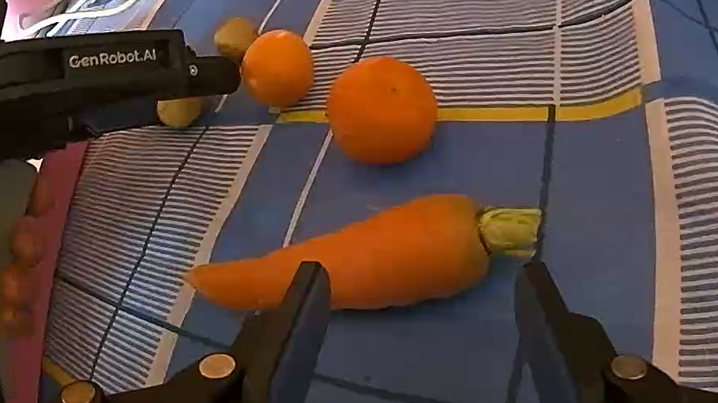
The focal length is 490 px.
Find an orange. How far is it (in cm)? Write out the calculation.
Location: (278, 69)
Edges: (245, 86), (311, 53)
Size in the image = sqrt((311 - 245)**2 + (86 - 53)**2) = 74 px
True size ~ 3.4 cm
Distance = focal length * true size / size in the image = 490 * 3.4 / 74 = 22.5 cm
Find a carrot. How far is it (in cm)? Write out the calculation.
Location: (368, 251)
Edges: (356, 221), (383, 309)
Size in the image = sqrt((383 - 356)**2 + (309 - 221)**2) = 92 px
True size ~ 2.8 cm
Distance = focal length * true size / size in the image = 490 * 2.8 / 92 = 14.9 cm
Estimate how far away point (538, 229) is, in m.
0.152
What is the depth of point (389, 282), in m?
0.136
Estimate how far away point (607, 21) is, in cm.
18.7
